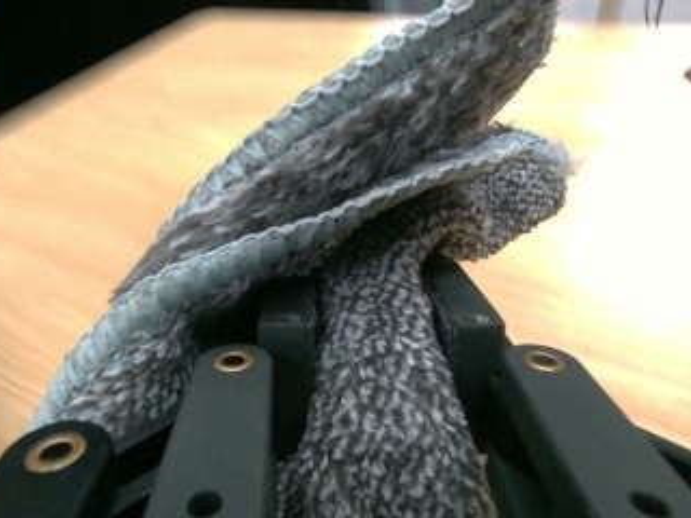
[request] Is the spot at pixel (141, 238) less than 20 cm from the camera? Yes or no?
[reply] no
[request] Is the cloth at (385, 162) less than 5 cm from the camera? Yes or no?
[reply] no
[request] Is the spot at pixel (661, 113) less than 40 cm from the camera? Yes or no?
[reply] yes
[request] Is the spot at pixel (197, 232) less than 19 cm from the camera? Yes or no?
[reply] yes
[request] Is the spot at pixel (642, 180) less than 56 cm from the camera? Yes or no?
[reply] yes
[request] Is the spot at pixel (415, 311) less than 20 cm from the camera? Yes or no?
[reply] yes
